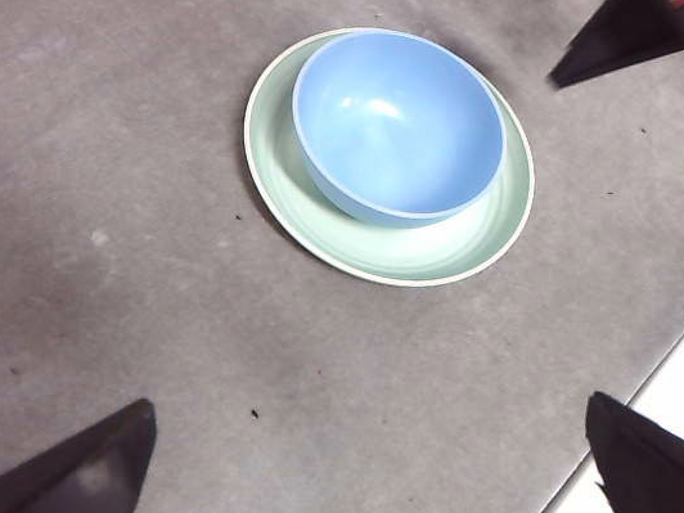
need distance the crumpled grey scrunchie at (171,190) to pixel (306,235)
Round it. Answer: crumpled grey scrunchie not found
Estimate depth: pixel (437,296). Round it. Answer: 0.38m
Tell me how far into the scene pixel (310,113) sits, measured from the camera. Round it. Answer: 0.37m
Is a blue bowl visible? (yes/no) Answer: yes
